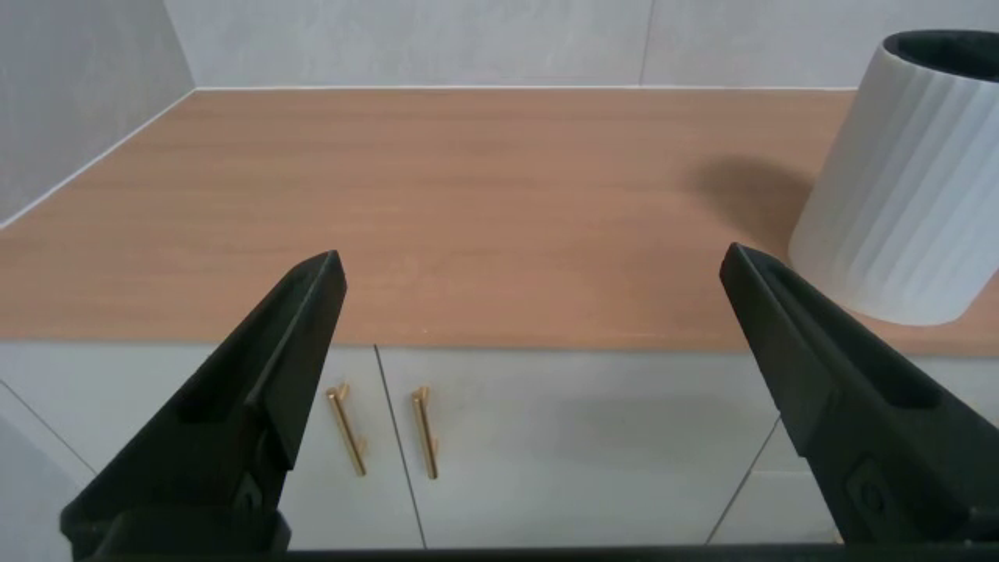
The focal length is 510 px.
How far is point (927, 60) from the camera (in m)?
0.384
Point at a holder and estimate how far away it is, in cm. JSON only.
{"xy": [921, 186], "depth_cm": 35.5}
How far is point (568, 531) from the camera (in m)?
0.726
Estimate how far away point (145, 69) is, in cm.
76.0
